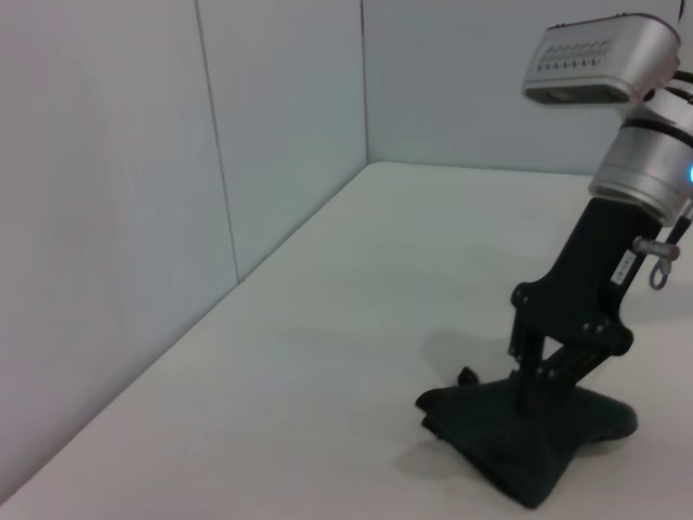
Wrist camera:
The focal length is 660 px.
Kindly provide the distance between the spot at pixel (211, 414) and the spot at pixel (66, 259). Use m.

I get 0.159 meters.

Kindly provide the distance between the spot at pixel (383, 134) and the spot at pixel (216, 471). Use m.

I get 0.618 meters.

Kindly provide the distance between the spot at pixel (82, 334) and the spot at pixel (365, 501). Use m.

I get 0.244 meters.

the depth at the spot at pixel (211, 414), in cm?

Somewhere near 51.4 centimeters.

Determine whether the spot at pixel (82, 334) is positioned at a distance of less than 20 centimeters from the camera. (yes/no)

No.

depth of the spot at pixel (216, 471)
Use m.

The depth is 0.462 meters.

